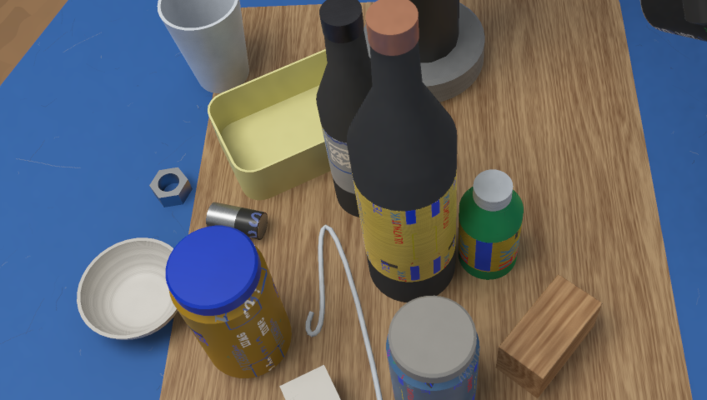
Question: The battery at x=238, y=219 or the jar at x=229, y=301, farther from camera?
A. the jar B. the battery
Answer: B

Question: The spot at pixel x=421, y=280 or the spot at pixel x=365, y=192, farther from camera?
A. the spot at pixel x=421, y=280 B. the spot at pixel x=365, y=192
Answer: A

Question: The spot at pixel x=525, y=197 or the spot at pixel x=508, y=203, farther from camera?
A. the spot at pixel x=508, y=203 B. the spot at pixel x=525, y=197
Answer: B

Question: The bottle at x=489, y=226 or the spot at pixel x=446, y=42, farther from camera?
A. the spot at pixel x=446, y=42 B. the bottle at x=489, y=226
Answer: A

Question: The spot at pixel x=514, y=81 or the spot at pixel x=199, y=386, farther from camera?
A. the spot at pixel x=199, y=386 B. the spot at pixel x=514, y=81
Answer: B

Question: In the actual world, the battery at x=238, y=219 is how far from the spot at pixel x=199, y=386?
A. 8.8 cm B. 14.9 cm
Answer: B

Question: Compute the norm of the vector from the bottle at x=489, y=226 to the jar at x=229, y=301.
A. 35.6 cm B. 60.5 cm C. 21.0 cm
Answer: C

Question: Work out how far the spot at pixel x=421, y=280 is from the spot at pixel x=514, y=81.
A. 26.2 cm B. 12.5 cm C. 55.0 cm D. 5.9 cm
Answer: A

